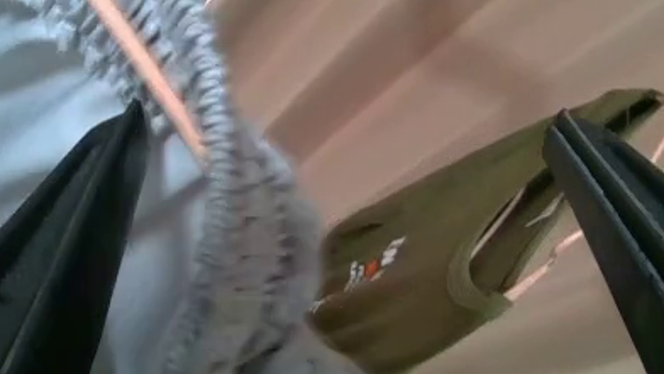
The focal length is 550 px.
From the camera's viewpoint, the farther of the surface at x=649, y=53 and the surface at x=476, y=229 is the surface at x=649, y=53.
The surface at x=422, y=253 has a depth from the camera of 467 millimeters.
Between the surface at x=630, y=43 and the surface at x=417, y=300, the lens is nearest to the surface at x=417, y=300.
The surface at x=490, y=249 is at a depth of 428 millimeters.
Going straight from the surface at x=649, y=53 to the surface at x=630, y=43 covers 19 millimeters.
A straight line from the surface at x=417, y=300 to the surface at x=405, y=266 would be 30 millimeters long.
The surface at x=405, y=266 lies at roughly 479 millimeters from the camera.
